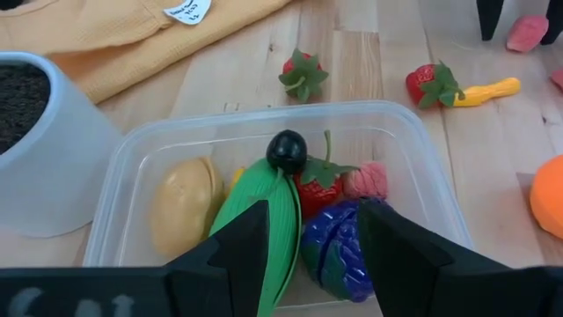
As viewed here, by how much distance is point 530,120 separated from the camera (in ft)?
0.718

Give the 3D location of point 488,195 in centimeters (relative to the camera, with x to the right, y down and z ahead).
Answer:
(13.8, 2.3, 19.1)

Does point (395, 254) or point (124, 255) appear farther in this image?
point (124, 255)

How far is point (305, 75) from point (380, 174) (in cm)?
9.9

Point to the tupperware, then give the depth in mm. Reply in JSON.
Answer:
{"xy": [264, 119], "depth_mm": 165}

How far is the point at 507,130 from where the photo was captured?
0.215m

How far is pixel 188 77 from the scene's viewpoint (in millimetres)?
258

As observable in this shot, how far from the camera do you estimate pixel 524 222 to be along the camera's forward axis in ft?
0.594

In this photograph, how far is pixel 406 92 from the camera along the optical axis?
23.8 centimetres

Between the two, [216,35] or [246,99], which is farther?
[216,35]

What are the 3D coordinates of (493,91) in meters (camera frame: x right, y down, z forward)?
(0.166, -0.056, 0.223)

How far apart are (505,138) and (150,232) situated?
252 mm

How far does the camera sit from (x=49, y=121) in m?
0.143

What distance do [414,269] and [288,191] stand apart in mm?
96

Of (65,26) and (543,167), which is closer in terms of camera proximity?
(543,167)

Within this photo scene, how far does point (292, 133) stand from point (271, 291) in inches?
3.29

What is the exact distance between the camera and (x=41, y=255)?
0.184 metres

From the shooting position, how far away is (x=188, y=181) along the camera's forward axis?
161mm
